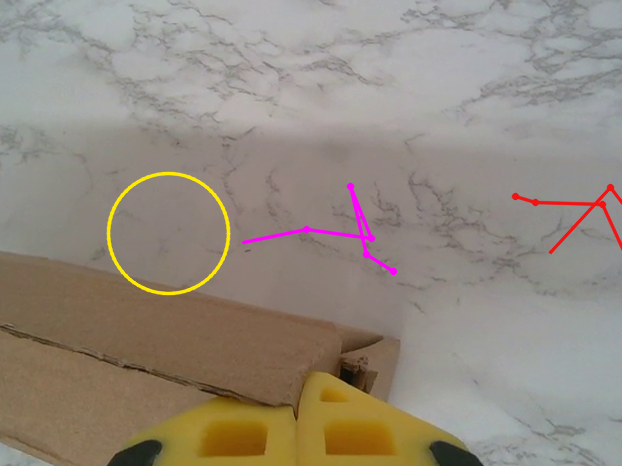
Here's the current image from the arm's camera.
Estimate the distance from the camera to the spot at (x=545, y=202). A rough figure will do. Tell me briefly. Estimated at 27 cm.
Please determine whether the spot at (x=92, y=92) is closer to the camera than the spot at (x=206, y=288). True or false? False.
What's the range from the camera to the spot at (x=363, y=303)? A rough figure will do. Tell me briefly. 28 cm or so.
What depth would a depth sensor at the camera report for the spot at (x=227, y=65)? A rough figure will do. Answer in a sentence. It's about 36 cm away.
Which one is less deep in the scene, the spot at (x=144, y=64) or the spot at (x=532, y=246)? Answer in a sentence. That would be the spot at (x=532, y=246).
